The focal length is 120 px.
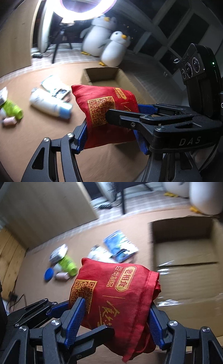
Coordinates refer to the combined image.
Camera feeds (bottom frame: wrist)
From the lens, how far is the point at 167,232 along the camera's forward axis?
0.841ft

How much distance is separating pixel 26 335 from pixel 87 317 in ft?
0.23

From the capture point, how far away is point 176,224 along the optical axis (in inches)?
9.10

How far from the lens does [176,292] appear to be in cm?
21.7

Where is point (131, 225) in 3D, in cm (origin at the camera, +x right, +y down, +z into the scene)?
(6.5, -15.3, 35.8)

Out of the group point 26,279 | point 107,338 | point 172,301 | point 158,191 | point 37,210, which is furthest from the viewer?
point 26,279

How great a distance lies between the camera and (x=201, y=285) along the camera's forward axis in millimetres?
196

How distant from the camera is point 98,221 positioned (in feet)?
1.48

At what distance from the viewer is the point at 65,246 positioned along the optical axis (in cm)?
43.1

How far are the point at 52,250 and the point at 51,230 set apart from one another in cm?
11.9

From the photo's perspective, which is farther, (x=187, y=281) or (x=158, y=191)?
(x=158, y=191)

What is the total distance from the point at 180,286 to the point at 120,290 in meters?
0.18

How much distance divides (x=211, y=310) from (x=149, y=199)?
435 mm

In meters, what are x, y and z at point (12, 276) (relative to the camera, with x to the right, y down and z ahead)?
(-0.664, 0.031, 0.583)

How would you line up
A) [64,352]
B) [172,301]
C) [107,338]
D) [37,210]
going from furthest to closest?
[37,210] → [172,301] → [107,338] → [64,352]

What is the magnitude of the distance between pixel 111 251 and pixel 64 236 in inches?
12.27

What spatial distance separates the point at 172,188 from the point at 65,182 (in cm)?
40.0

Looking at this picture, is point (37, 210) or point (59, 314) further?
point (37, 210)

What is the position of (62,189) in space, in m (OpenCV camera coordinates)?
(-0.196, -0.326, 0.354)

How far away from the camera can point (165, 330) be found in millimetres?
68

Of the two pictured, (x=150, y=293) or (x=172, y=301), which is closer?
(x=150, y=293)

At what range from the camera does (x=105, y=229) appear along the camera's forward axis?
0.40 metres

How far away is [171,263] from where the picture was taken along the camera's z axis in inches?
9.66
